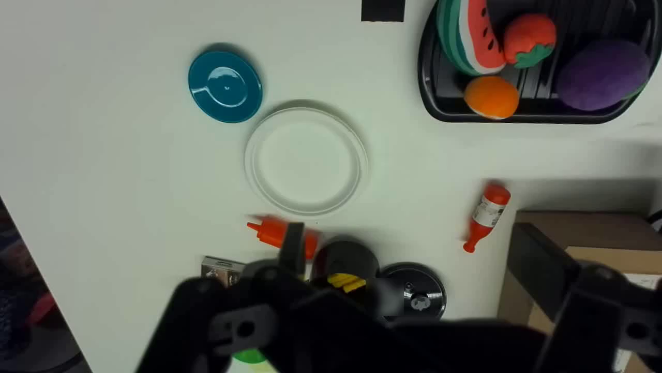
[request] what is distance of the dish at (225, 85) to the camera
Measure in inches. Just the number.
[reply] 19.8
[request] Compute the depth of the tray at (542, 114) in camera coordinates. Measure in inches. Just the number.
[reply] 18.1
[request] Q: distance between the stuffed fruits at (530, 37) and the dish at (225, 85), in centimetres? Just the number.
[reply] 36.5
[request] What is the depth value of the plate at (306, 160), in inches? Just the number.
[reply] 21.7
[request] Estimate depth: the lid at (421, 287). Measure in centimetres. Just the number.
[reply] 63.0
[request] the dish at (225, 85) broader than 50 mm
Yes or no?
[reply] Yes.
